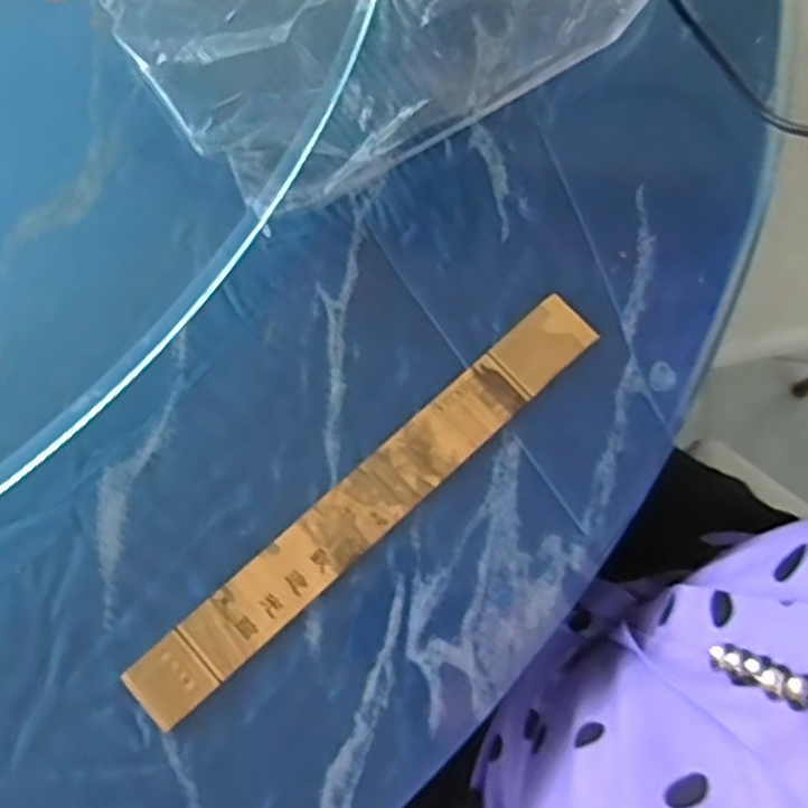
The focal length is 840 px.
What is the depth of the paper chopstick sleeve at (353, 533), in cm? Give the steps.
Opposite edges: (142, 708), (580, 315)
True size: about 27.0 cm
Size in the image = sqrt((580 - 142)^2 + (708 - 315)^2) = 588 px
Distance = focal length * true size / size in the image = 840 * 27.0 / 588 = 38.6 cm
